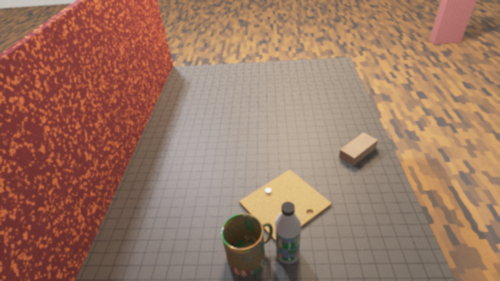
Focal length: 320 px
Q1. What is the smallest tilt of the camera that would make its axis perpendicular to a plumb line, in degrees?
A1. 40

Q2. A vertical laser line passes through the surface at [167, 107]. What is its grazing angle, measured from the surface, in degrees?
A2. 90

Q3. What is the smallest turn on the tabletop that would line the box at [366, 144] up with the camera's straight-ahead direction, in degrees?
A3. 54

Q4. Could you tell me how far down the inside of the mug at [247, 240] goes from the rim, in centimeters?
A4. 12

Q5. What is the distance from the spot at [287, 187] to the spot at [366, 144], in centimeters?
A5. 31

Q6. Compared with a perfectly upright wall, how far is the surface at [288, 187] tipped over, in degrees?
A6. 90

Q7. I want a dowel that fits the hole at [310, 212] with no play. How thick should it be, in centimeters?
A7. 2

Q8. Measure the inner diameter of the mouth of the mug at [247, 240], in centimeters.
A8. 9

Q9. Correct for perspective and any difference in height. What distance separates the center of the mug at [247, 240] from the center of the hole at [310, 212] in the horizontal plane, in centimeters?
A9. 22

